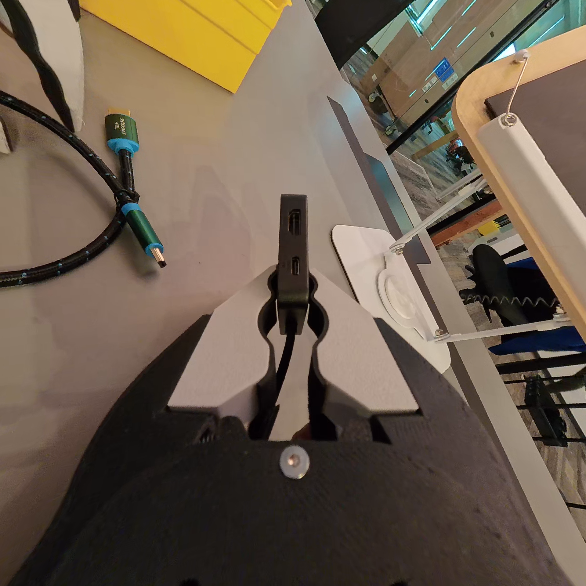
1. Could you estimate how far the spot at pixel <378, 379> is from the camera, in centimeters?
7.1
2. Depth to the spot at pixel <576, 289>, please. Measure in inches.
7.2
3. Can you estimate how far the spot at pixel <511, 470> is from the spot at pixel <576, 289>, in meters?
0.315
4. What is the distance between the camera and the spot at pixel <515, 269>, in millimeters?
1686
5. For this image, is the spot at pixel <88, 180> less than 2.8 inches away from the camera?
no
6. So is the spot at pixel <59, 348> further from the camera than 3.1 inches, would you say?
yes
